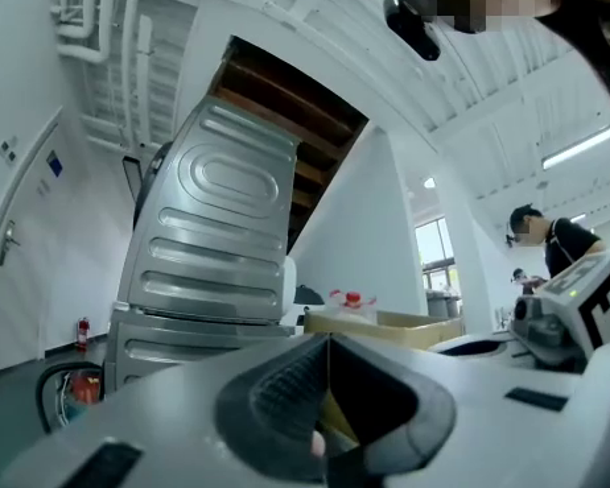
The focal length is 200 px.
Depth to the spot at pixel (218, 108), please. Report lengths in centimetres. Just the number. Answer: 69.0
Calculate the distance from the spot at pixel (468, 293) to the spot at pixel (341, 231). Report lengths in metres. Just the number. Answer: 1.300
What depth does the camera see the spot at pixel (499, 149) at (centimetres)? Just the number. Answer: 163.3
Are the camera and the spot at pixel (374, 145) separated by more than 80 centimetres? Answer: yep
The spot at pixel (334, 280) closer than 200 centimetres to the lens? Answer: yep
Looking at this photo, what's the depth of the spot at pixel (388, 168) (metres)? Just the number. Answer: 1.398
